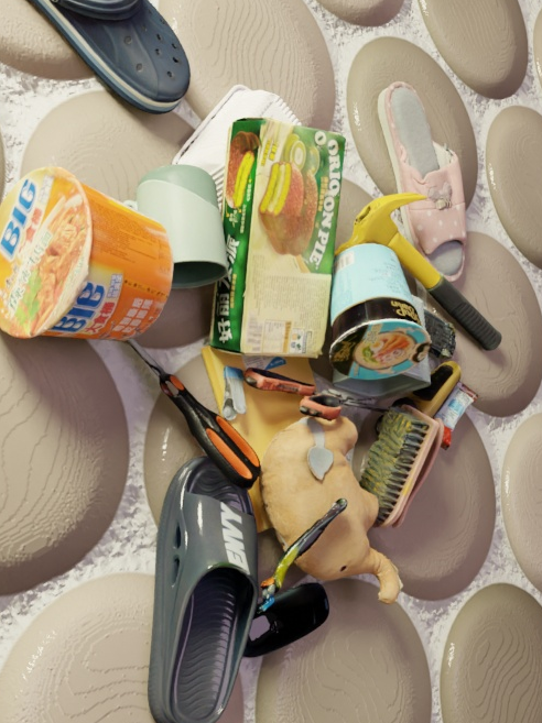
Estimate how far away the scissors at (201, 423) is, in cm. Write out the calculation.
Edge pixels: (126, 341), (256, 479)
Real size parallel to the image plane ≈ 19.0 cm
Apparent size = √((256 − 126)² + (479 − 341)²) = 190 px
Focal length ≈ 1010 px
Depth = focal length × real size ÷ apparent size = 1010 × 19.0 ÷ 190 = 101.0 cm
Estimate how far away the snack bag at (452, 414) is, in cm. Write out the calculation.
Edge pixels: (473, 391), (441, 447)
Real size parallel to the image plane ≈ 8.3 cm
Apparent size = √((473 − 441)² + (447 − 391)²) = 64 px
Depth = focal length × real size ÷ apparent size = 1010 × 8.3 ÷ 64 = 131.0 cm
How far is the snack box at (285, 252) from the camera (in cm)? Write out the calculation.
Edge pixels: (286, 122), (263, 355)
Real size parallel to the image plane ≈ 24.6 cm
Apparent size = √((286 − 263)² + (355 − 122)²) = 234 px
Depth = focal length × real size ÷ apparent size = 1010 × 24.6 ÷ 234 = 106.2 cm
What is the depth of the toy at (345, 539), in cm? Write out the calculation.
Edge pixels: (336, 418), (390, 603)
Real size parallel to the image plane ≈ 20.7 cm
Apparent size = √((390 − 336)² + (603 − 418)²) = 193 px
Depth = focal length × real size ÷ apparent size = 1010 × 20.7 ÷ 193 = 108.3 cm
